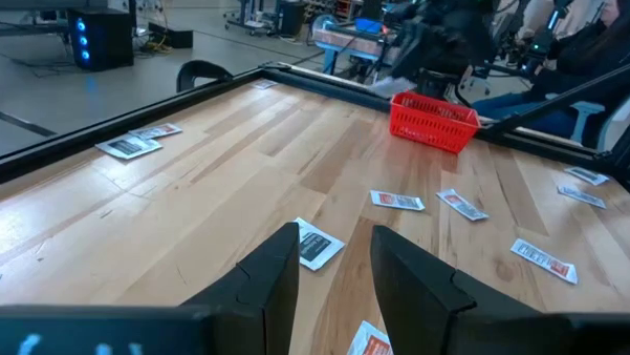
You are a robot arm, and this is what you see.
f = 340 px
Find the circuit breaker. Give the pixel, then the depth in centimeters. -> I can't tell, because I don't see any circuit breaker.
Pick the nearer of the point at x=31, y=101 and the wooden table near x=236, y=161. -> the wooden table near x=236, y=161
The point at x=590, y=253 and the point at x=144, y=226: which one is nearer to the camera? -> the point at x=144, y=226
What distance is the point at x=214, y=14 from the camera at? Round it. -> about 542 centimetres
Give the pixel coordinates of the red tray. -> x=434, y=121
